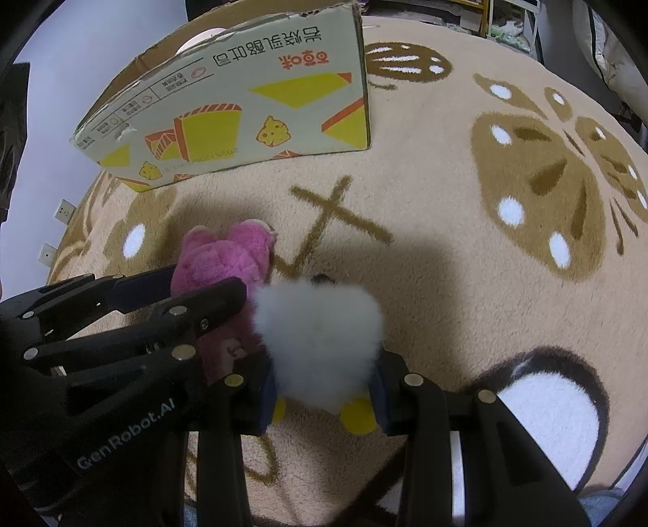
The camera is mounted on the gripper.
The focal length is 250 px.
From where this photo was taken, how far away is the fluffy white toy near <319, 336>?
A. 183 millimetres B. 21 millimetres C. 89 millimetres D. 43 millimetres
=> C
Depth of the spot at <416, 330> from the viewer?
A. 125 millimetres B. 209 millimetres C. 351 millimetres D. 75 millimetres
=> A
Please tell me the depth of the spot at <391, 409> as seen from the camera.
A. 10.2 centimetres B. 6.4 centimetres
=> B
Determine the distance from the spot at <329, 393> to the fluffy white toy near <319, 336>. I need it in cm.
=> 2.2 centimetres
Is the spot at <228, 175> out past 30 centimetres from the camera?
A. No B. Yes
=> A
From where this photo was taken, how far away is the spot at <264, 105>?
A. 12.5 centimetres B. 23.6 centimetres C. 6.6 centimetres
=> A
